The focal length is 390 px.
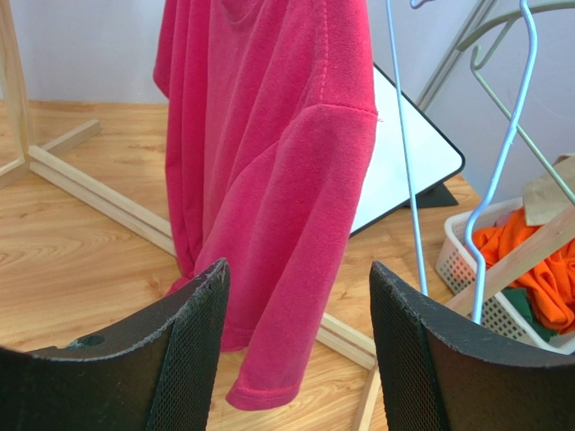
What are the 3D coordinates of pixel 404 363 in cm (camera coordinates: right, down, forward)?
(2.9, 3.7, 9.5)

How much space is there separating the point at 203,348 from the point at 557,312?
0.626 m

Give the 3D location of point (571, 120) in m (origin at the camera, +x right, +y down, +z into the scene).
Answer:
(0.592, -0.200, 0.785)

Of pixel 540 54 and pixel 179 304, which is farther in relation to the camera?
pixel 540 54

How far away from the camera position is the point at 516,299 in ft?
1.880

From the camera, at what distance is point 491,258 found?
63.1 centimetres

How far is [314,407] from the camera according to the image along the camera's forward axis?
489 millimetres

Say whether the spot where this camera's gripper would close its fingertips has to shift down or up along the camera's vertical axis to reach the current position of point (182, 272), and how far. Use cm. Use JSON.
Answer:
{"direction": "down", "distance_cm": 5.6}

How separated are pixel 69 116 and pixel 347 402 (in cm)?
65.8

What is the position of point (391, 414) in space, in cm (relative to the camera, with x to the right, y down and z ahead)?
(3.0, 5.8, 11.0)

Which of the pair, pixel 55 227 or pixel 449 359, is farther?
pixel 55 227

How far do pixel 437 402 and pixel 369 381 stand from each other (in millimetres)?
494

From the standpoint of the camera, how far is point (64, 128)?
2.219ft

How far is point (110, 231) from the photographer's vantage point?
0.570m

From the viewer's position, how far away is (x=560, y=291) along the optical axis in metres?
0.572

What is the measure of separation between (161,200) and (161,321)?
57.8cm

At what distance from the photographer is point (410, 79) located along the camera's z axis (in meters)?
1.029

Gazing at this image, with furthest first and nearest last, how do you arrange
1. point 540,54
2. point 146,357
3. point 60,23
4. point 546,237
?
point 540,54
point 60,23
point 546,237
point 146,357

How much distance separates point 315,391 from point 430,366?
471 millimetres

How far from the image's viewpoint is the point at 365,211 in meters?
0.629

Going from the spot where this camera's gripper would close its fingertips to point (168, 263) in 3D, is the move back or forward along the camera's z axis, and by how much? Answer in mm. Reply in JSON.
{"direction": "forward", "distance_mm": 416}

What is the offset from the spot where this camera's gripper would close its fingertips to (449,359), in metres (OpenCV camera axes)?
(0.024, 0.005, -0.081)

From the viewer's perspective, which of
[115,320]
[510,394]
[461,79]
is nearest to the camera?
[510,394]

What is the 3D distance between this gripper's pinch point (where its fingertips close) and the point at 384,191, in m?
0.514

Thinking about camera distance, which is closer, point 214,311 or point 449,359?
point 449,359

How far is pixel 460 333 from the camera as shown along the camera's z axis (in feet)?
0.262

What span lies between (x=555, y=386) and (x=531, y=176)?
3.247 ft
